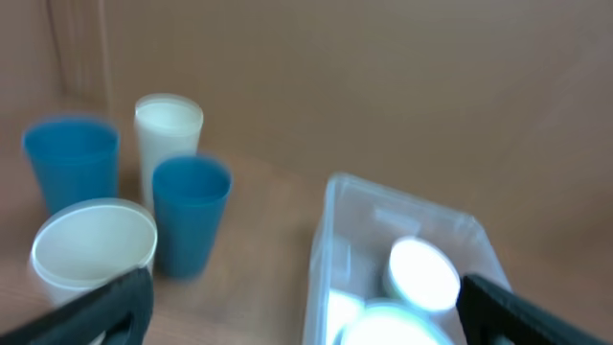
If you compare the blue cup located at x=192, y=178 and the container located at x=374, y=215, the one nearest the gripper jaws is the blue cup.
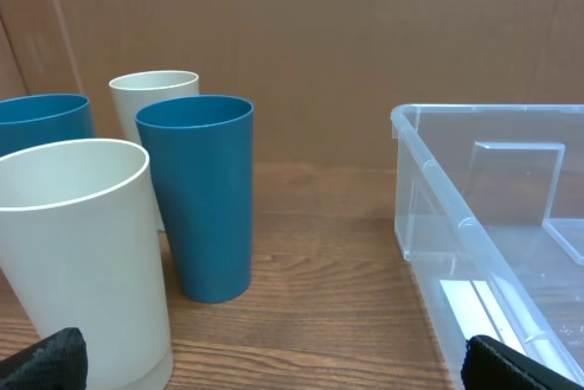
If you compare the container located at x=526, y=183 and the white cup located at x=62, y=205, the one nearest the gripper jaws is the white cup.
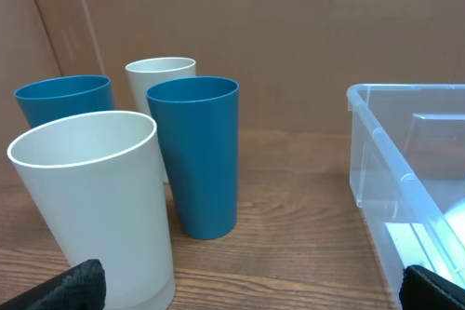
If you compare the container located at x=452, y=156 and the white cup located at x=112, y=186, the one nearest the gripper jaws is the white cup.
